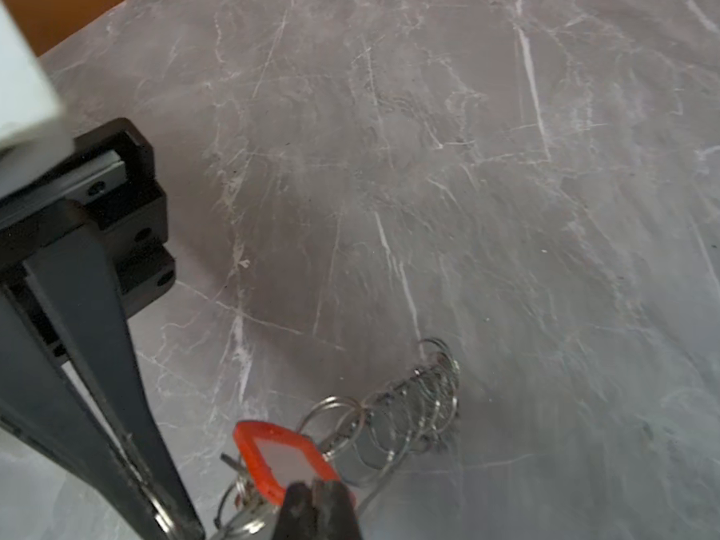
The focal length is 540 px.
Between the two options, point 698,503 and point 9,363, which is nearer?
point 9,363

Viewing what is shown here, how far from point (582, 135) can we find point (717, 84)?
91 millimetres

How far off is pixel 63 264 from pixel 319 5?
1.398ft

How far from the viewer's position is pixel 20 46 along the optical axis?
7.4 centimetres

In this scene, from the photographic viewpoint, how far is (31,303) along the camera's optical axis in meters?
0.135

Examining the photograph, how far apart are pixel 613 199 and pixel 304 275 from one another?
7.43 inches

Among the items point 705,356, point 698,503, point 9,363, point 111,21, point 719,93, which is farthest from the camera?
point 111,21

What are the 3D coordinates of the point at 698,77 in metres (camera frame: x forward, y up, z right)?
(0.363, 0.121, 0.221)

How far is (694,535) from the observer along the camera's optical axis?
0.245 m

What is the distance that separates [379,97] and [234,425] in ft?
0.807

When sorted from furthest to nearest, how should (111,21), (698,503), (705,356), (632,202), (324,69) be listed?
(111,21), (324,69), (632,202), (705,356), (698,503)

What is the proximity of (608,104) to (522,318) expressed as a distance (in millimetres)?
163

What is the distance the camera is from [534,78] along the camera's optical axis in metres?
0.389

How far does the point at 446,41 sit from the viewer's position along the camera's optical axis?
427mm

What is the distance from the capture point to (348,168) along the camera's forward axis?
377 millimetres

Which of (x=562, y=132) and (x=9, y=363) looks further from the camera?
(x=562, y=132)

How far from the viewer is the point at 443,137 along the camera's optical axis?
376 millimetres

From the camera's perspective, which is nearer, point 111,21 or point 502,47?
point 502,47

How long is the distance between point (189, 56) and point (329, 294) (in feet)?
0.967

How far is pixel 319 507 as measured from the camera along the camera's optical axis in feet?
0.293

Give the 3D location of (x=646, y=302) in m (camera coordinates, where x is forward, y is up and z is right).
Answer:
(0.295, -0.013, 0.146)

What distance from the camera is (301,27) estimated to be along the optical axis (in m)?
0.476

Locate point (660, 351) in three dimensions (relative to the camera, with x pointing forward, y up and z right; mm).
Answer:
(282, -34, 144)
